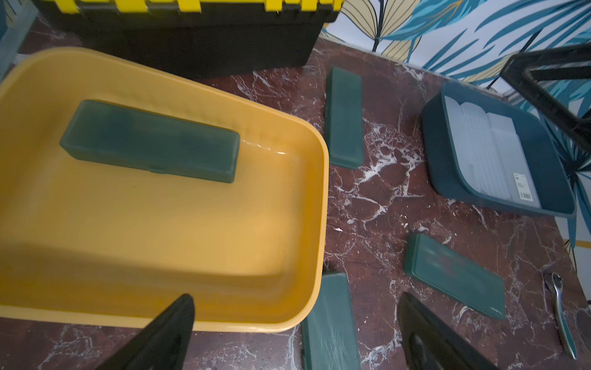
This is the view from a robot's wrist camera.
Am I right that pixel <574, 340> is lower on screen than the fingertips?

Yes.

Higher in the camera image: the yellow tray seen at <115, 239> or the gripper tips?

In the camera image, the yellow tray seen at <115, 239> appears higher than the gripper tips.

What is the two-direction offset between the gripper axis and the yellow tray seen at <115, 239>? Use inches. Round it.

Move the gripper 8 in left and 3 in down.

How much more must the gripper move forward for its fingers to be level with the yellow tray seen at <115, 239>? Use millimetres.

130 mm ahead.

